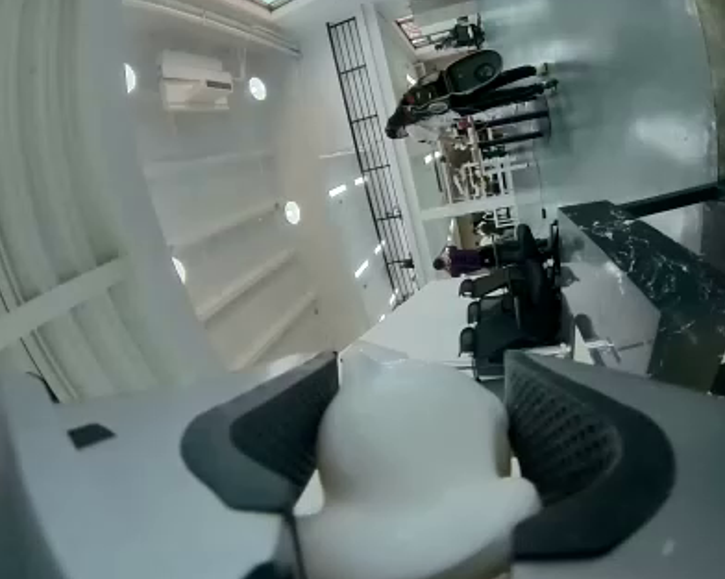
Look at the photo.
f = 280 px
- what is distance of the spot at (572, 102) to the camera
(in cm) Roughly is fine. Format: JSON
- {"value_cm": 138}
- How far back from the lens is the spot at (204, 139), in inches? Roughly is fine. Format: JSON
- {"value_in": 212}
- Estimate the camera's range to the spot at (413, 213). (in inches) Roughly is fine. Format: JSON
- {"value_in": 285}
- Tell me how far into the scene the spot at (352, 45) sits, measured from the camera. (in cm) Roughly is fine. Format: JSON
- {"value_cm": 537}
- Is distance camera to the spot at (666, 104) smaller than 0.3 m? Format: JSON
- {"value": false}
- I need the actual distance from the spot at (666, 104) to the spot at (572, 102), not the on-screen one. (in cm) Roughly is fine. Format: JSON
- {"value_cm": 123}
